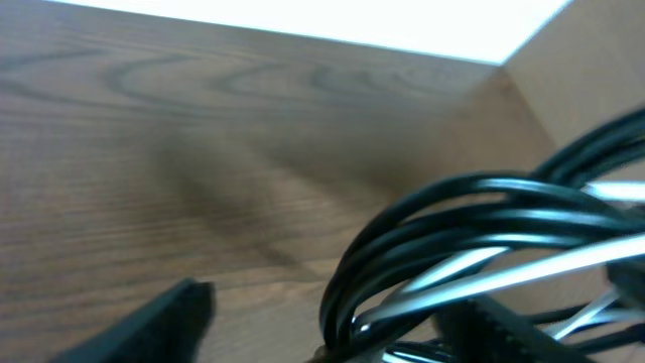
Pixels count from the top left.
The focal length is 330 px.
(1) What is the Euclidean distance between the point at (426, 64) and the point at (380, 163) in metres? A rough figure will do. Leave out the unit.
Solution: 0.30
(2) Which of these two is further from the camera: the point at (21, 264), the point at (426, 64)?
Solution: point at (426, 64)
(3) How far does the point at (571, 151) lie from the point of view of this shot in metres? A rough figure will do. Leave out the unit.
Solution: 0.08
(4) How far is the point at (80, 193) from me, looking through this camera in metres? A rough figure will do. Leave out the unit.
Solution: 0.26
